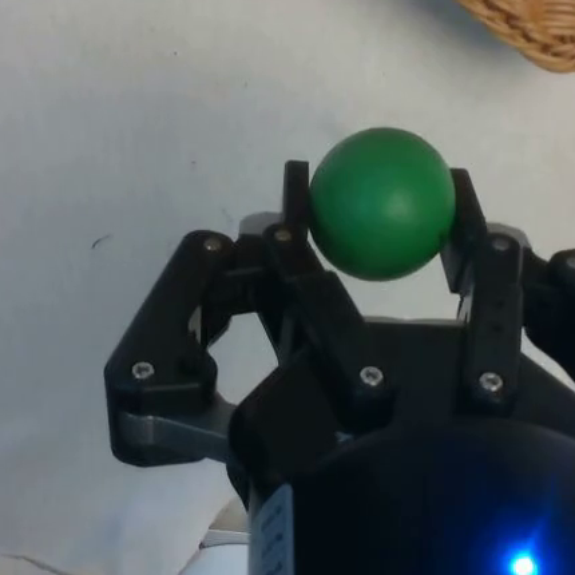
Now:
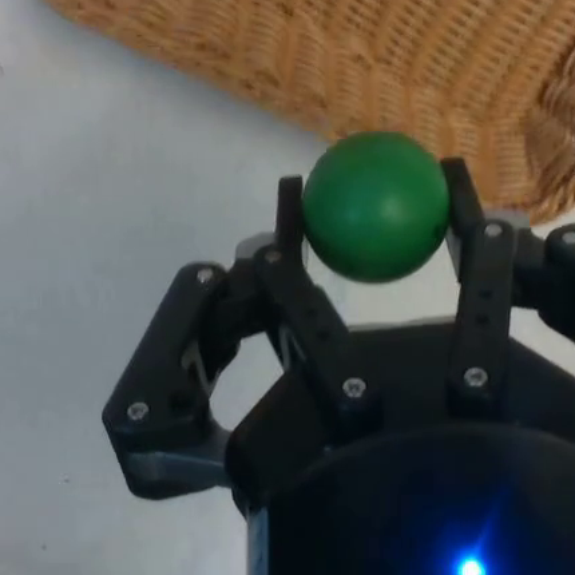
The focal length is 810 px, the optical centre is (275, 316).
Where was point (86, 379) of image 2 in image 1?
[34, 241]
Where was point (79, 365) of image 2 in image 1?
[28, 222]
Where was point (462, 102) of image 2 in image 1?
out of view
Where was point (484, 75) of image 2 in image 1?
out of view
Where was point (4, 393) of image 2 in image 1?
out of view
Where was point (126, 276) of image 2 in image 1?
[98, 111]
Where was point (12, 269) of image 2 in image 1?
out of view
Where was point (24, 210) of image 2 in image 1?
out of view
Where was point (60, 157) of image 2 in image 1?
out of view
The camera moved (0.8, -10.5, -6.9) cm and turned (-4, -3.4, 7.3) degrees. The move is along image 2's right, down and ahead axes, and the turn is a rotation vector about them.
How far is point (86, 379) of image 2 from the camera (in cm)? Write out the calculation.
Match in image 1: (34, 241)
Lens distortion: small
Without the rotation = (34, 241) rotated by (4, 3.4, -7.3) degrees = (73, 213)
Parallax in y = 213 - 379 = -166 px
Pixels from centre = 213 - 316 = -103 px
Depth = (focal length × move down - pixels from centre × move ahead) / parallax = (810 × (-10.5) - (-103) × (-6.9)) / (-166) = (-8505 - 710.7) / (-166) = -9215.7 / (-166) = 55.5 cm
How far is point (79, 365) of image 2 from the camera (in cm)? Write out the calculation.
Match in image 1: (28, 222)
Lens distortion: small
Without the rotation = (28, 222) rotated by (4, 3.4, -7.3) degrees = (64, 195)
Parallax in y = 195 - 365 = -170 px
Pixels from centre = 195 - 316 = -121 px
Depth = (focal length × move down - pixels from centre × move ahead) / parallax = (810 × (-10.5) - (-121) × (-6.9)) / (-170) = (-8505 - 834.9) / (-170) = -9339.9 / (-170) = 54.9 cm
